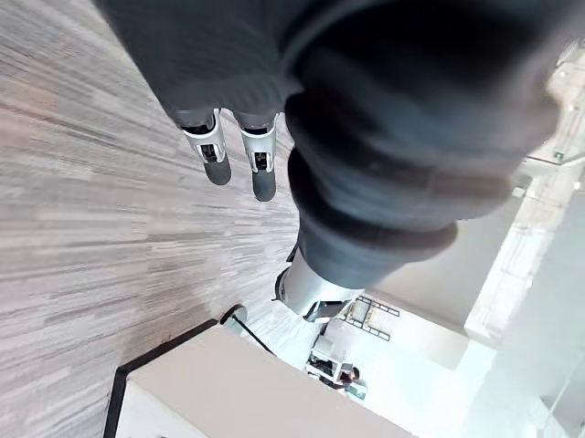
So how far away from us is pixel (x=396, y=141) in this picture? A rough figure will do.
0.06 m from the camera.
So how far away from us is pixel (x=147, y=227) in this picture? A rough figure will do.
0.84 m from the camera.
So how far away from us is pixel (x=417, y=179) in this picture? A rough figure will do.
0.07 m from the camera.
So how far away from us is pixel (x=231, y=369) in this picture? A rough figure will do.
1.08 m from the camera.
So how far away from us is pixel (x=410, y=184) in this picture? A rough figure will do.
0.07 m from the camera.
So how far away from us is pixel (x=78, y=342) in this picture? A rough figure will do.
0.78 m from the camera.
